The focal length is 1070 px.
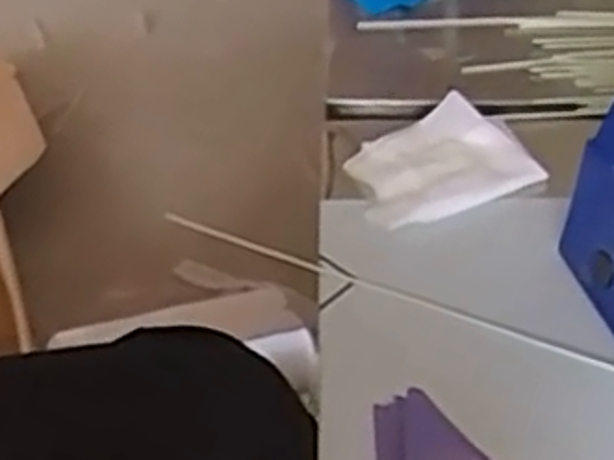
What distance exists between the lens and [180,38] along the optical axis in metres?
1.36

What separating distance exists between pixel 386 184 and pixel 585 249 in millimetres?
99

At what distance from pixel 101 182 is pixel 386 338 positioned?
33.31 inches

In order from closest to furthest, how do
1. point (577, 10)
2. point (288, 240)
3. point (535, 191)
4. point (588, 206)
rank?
1. point (588, 206)
2. point (535, 191)
3. point (577, 10)
4. point (288, 240)

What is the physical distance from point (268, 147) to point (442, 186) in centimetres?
75.8

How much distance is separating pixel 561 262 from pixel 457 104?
104 mm

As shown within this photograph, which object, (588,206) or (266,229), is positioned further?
(266,229)

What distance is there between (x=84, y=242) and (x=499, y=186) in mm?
831

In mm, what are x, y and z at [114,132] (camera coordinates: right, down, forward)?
(-224, -115, 1281)

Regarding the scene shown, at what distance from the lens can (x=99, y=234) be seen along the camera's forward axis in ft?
4.05

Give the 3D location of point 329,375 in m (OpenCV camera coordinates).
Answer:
(0.009, 0.056, 0.429)

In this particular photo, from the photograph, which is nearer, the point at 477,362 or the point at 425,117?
the point at 477,362

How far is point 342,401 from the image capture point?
0.42m

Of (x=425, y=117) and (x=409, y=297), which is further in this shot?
(x=425, y=117)

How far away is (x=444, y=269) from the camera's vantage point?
454mm

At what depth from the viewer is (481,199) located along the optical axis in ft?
1.57

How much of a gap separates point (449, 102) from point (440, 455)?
0.616 ft

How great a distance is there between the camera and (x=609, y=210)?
1.343ft

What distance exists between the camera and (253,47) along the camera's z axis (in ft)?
4.52

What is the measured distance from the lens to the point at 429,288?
1.464ft

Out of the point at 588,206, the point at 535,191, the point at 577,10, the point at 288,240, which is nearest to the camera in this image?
the point at 588,206

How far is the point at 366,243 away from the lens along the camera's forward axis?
466mm

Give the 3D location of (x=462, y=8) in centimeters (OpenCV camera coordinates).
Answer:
(8.7, -12.4, 59.1)
